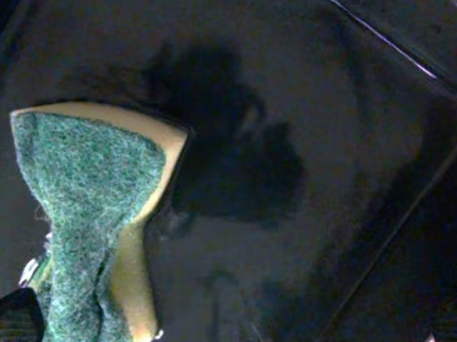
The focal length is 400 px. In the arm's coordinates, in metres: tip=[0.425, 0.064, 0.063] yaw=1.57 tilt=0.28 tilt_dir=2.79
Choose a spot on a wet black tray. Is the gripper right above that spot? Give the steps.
Wet black tray: pixel (338, 130)
Going straight down, the gripper lands at: (221, 216)
Error right in the image ≈ 0.047 m
Error up in the image ≈ 0.035 m
Image right, in the arm's axes = (cos(yaw), sin(yaw)) = (cos(1.57), sin(1.57)) = (0.001, 1.000)
Image up, in the arm's axes = (-sin(yaw), cos(yaw)) = (-1.000, 0.001)
Move = error right × image right + error up × image up = 0.047 × (0.001, 1.000) + 0.035 × (-1.000, 0.001) = (-0.035, 0.047) m
New position = tip + move = (0.425, 0.064) + (-0.035, 0.047) = (0.390, 0.111) m
Distance to move = √((-0.035)² + 0.047²) = 0.059 m
Lined up (within 0.02 m)? 0.059 ≥ 0.02, so no
